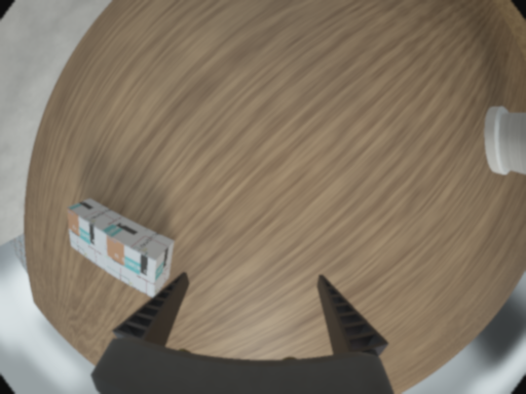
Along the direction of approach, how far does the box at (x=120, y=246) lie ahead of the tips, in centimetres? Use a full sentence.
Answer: Looking down the gripper's axis, the fingertips are behind the box at (x=120, y=246) by 1.0 centimetres.
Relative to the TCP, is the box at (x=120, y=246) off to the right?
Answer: No
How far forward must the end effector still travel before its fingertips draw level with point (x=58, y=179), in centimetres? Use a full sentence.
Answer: Depth-wise, along the approach, point (x=58, y=179) lies in front of the fingers by 4.9 centimetres.
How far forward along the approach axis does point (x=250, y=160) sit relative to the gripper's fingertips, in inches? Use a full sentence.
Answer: Depth-wise, along the approach, point (x=250, y=160) lies in front of the fingers by 1.8 inches.
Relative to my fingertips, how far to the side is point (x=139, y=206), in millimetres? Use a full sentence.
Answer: The left/right gap between the gripper fingers and point (x=139, y=206) measures 104 millimetres left.
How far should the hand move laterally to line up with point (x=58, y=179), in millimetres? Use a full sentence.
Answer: Laterally, point (x=58, y=179) lies away from the gripper tips by 249 millimetres left.
